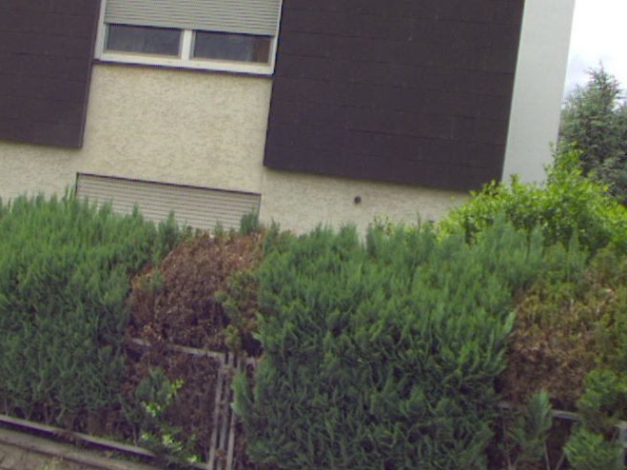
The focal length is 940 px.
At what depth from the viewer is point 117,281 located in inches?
211

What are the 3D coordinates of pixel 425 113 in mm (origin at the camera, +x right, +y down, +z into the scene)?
(1263, -1346, 11280)

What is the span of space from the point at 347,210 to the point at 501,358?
6964 mm

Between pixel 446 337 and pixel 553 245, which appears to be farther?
pixel 553 245

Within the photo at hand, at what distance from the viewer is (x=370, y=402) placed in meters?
4.68

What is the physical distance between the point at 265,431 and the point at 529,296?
1476 millimetres

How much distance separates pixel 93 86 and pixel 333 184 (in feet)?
10.7

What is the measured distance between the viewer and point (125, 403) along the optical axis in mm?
5234

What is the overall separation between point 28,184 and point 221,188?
251 centimetres

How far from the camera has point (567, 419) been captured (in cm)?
448

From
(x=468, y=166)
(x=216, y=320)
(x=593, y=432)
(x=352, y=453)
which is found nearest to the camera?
(x=593, y=432)

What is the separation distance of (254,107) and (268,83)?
342 millimetres

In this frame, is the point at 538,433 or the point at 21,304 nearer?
the point at 538,433

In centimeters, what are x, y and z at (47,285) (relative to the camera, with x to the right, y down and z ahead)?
(-161, 29, 549)

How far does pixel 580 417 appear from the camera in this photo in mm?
4410

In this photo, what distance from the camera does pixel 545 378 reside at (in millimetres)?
4504

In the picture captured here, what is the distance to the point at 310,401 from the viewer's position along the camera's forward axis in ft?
15.8

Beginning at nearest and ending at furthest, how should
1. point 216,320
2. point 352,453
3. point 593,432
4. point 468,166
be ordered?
point 593,432, point 352,453, point 216,320, point 468,166

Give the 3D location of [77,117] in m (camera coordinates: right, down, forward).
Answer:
(-2.97, -1.43, 11.59)

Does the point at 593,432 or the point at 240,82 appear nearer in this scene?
the point at 593,432

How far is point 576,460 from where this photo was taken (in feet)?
14.3

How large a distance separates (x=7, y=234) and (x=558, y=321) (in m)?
3.39

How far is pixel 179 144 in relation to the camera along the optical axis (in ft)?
38.2
